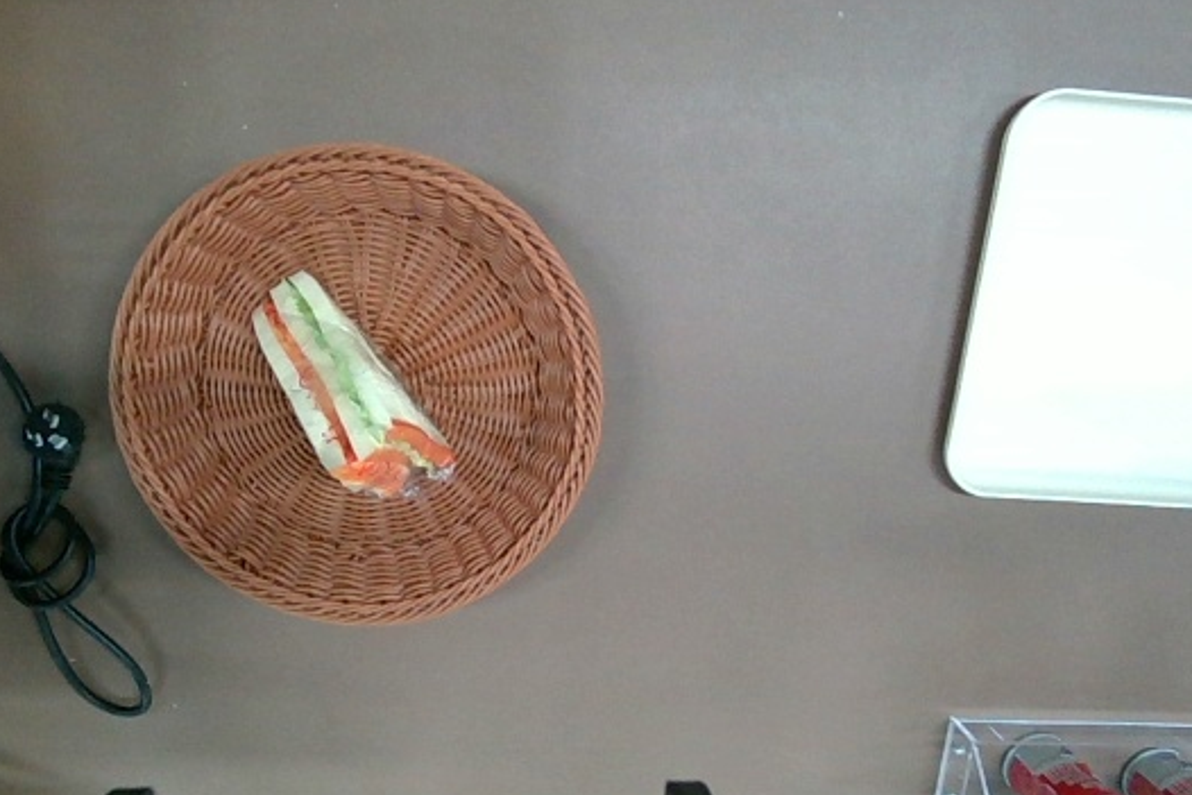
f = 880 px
The range from the camera to the basket is 0.567 m.
The basket has a width of 0.290 m.
The range from the camera to the tray is 0.583 m.
